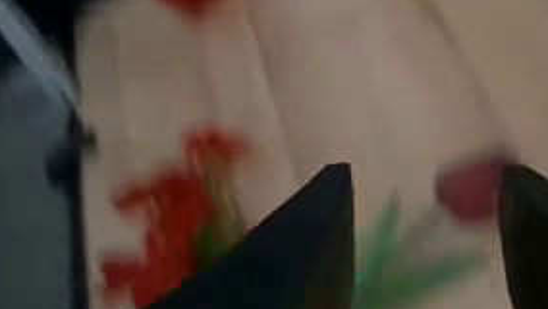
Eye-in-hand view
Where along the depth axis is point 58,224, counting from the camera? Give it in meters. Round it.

Point 58,224 sits about 0.56 meters away.

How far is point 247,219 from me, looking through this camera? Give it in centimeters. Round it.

Point 247,219 sits about 44 centimeters away.

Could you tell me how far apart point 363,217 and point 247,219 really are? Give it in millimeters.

They're about 90 millimeters apart.

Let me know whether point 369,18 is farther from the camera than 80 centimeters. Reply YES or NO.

NO

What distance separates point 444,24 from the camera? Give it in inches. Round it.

Around 15 inches.

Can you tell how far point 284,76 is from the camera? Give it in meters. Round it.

Depth: 0.46 meters.

